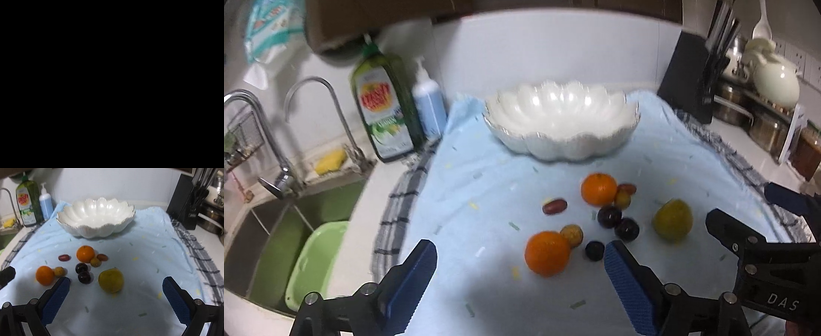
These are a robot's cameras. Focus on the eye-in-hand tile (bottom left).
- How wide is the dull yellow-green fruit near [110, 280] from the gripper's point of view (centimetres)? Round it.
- Close to 5 cm.
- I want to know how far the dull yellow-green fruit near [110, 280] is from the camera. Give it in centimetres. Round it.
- The camera is 19 cm from the dull yellow-green fruit near [110, 280].
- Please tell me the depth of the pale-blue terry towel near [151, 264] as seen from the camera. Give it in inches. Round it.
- 11 in, roughly.
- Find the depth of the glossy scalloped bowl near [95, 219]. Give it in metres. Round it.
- Close to 0.46 m.
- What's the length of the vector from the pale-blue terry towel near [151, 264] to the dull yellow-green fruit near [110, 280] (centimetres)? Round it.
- About 12 cm.
